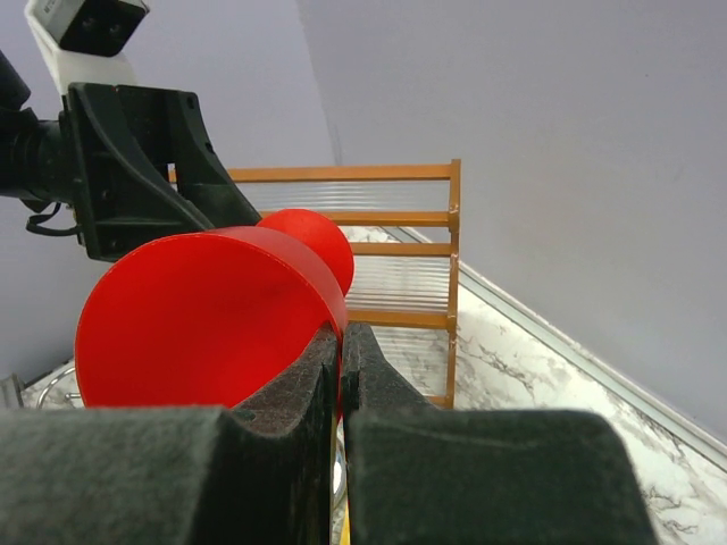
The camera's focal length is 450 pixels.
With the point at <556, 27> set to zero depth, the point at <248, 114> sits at 367 millimeters.
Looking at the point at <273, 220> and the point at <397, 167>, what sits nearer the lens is the point at <273, 220>.
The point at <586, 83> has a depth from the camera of 461 millimeters.
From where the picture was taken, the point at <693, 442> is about 570 millimeters away.
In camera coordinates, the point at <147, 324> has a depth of 160 millimeters.
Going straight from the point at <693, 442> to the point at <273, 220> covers 613 millimeters.
